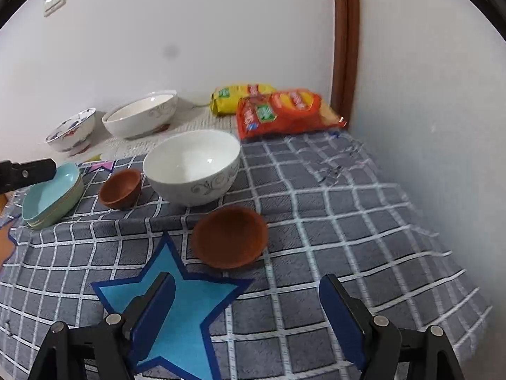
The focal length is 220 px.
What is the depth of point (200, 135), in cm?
29.0
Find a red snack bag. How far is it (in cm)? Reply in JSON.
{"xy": [292, 111], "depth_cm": 35.1}
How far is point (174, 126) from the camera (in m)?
0.450
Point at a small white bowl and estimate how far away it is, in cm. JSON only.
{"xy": [193, 166], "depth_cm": 29.3}
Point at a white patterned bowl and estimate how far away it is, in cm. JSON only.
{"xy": [70, 138], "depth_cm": 38.0}
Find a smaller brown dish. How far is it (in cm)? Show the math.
Position in the image: (230, 238)
Endpoints: (191, 237), (267, 237)
Apparent size = 267 - 191 = 76 px
True size: about 7.2 cm
Depth = focal length * true size / apparent size = 220 * 7.2 / 76 = 20.8 cm
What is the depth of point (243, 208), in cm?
21.9
